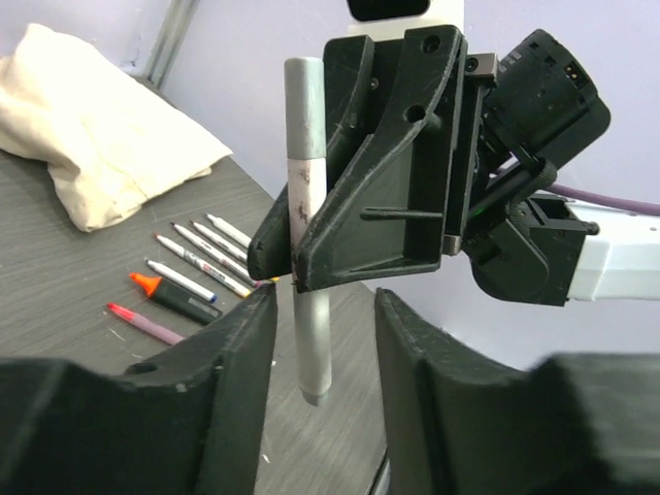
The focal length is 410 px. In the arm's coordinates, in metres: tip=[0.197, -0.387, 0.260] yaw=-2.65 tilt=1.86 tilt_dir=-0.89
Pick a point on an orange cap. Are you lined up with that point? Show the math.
Orange cap: at (150, 283)
Spot straight below the gripper: (324, 294)
Gap right in the picture ≈ -0.070 m
Gap up in the picture ≈ 0.206 m
Picture right, in the arm's axes = (cos(yaw), sin(yaw)) = (cos(-2.65), sin(-2.65)) = (-0.882, -0.472)
Picture up, in the arm's axes = (-sin(yaw), cos(yaw)) = (0.472, -0.882)
Move = gap right × picture right + gap up × picture up = -0.070 × (-0.882, -0.472) + 0.206 × (0.472, -0.882) = (0.159, -0.149) m
Target = tip + move = (0.197, -0.387) + (0.159, -0.149) = (0.356, -0.536) m
Distance to move = √(0.159² + (-0.149)²) = 0.218 m
Lined up (within 0.02 m)? 0.218 ≥ 0.02, so no
